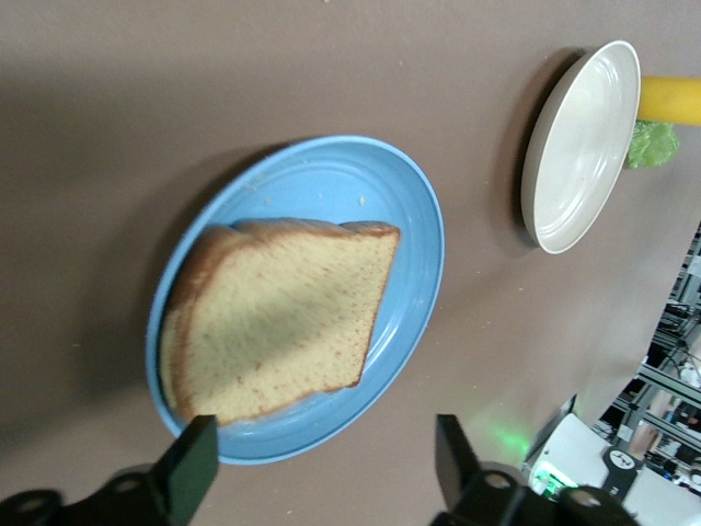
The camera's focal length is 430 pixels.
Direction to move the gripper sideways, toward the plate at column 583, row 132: right.
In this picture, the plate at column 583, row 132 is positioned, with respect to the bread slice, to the right.
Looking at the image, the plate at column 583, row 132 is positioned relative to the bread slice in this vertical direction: up.
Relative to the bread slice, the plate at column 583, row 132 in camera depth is farther.
